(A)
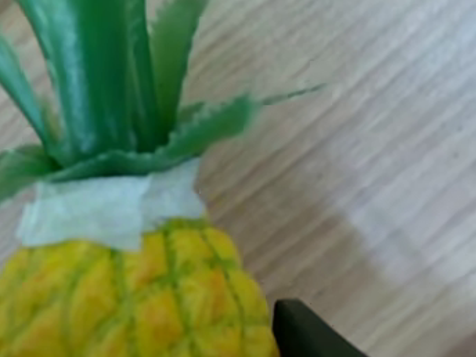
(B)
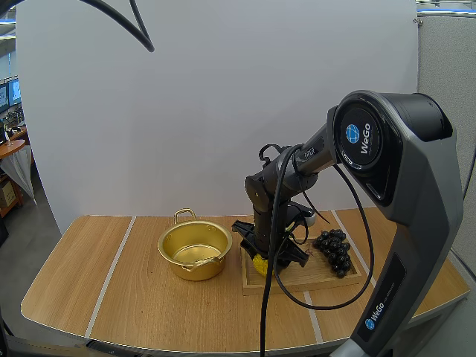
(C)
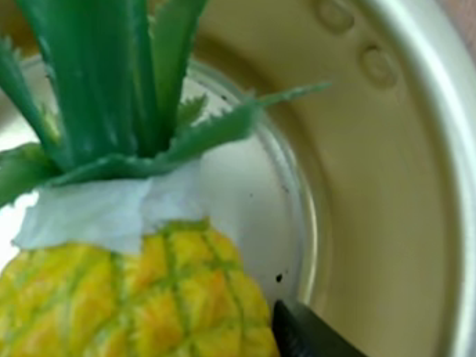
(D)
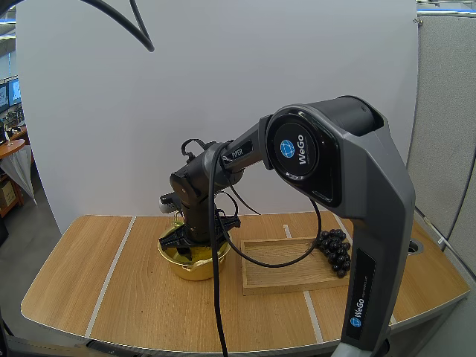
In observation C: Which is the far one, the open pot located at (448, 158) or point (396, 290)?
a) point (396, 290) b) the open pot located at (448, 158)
a
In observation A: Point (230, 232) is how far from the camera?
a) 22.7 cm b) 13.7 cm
b
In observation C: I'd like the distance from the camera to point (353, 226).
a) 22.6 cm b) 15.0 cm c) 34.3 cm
b
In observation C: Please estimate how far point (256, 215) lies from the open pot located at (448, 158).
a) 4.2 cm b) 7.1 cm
b
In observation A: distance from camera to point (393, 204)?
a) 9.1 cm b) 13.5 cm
b
